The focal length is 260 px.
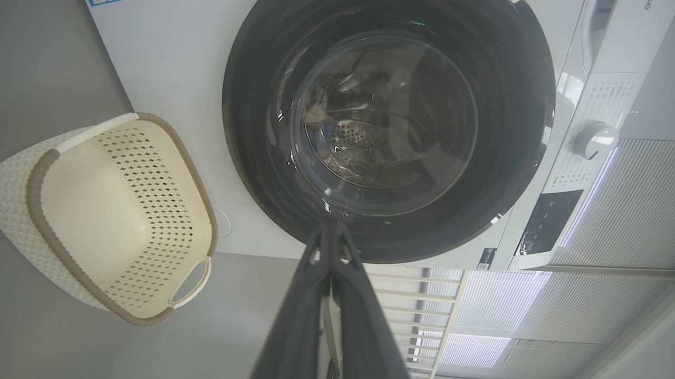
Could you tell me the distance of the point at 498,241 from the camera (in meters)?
0.526

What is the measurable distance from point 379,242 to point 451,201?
0.154m

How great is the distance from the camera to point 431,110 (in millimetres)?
401

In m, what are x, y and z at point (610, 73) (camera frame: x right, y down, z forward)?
(0.385, -0.183, 0.338)

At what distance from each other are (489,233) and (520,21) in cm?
36.7

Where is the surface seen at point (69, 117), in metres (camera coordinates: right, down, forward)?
(-0.417, -0.134, 0.381)

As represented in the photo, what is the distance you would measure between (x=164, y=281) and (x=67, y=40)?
16.76 inches

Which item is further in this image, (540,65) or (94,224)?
(94,224)

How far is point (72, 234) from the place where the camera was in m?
0.396

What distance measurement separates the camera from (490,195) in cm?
40.7

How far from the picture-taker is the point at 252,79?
1.206 feet

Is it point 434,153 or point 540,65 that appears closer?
point 540,65

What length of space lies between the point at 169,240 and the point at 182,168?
0.548 ft

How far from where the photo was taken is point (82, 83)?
15.75 inches

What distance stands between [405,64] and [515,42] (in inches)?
5.54

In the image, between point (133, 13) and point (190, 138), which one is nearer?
point (133, 13)

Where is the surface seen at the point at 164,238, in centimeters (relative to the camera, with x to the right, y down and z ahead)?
(-34.6, 7.2, 51.1)

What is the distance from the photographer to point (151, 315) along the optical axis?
16.17 inches

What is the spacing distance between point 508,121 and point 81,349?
0.752m

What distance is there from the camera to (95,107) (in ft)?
1.374

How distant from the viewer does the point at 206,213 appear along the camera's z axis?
499 mm
